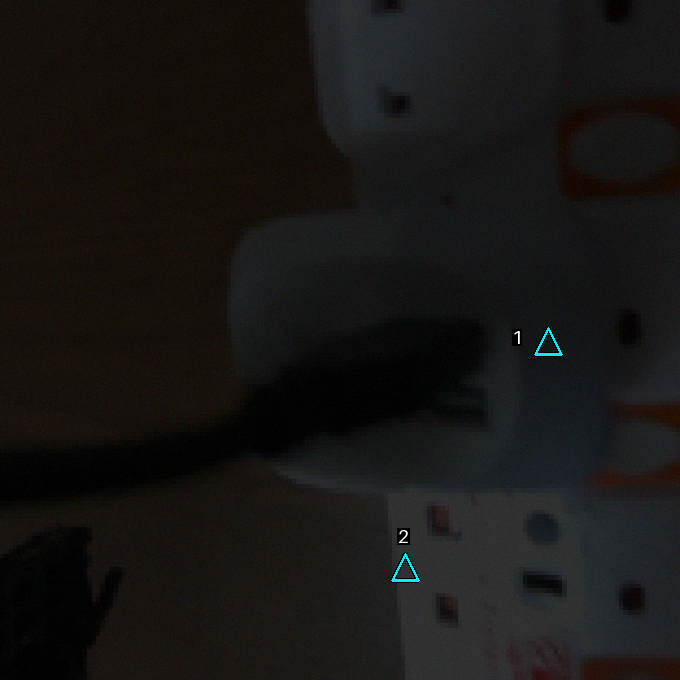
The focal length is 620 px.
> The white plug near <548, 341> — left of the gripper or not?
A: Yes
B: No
B: No
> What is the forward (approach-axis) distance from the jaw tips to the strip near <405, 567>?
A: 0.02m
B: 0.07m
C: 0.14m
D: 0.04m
D: 0.04m
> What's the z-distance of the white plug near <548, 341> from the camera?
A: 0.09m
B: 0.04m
A: 0.09m
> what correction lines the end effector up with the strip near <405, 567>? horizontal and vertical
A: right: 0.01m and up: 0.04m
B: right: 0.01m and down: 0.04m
B: right: 0.01m and down: 0.04m
